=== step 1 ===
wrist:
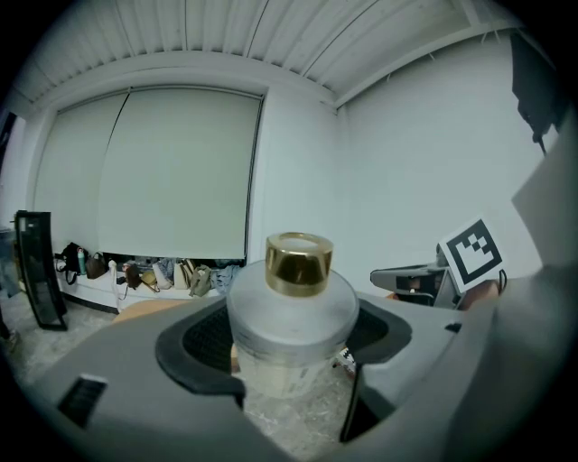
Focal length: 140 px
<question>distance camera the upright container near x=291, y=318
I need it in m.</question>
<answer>about 0.07m</answer>
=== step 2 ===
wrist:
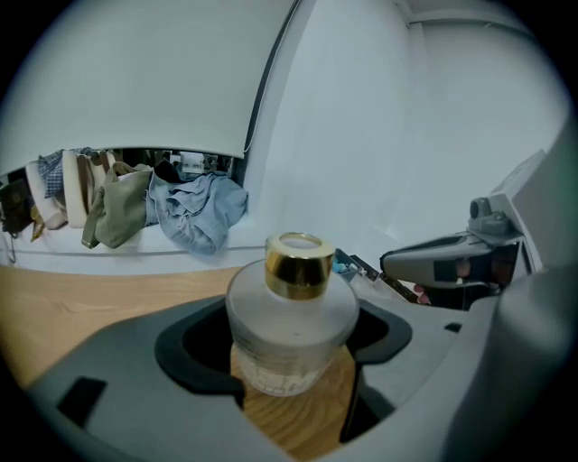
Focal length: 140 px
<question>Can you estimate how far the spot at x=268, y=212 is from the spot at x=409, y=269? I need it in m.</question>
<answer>about 0.46m</answer>
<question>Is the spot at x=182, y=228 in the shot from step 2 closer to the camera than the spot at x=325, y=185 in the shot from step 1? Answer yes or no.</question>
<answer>yes</answer>
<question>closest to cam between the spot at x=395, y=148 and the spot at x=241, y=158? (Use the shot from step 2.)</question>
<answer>the spot at x=241, y=158</answer>
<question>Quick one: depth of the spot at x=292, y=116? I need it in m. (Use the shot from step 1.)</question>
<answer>about 1.36m</answer>
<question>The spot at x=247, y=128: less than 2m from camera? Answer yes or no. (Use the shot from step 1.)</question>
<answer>yes</answer>
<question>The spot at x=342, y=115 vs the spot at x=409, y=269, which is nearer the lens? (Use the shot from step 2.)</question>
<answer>the spot at x=409, y=269</answer>
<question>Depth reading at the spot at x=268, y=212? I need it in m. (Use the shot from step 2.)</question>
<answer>about 0.51m</answer>
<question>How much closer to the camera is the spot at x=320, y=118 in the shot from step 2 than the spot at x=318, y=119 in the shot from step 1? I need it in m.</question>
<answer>1.10m</answer>
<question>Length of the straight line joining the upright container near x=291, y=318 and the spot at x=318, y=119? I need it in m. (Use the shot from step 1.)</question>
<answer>about 2.15m</answer>
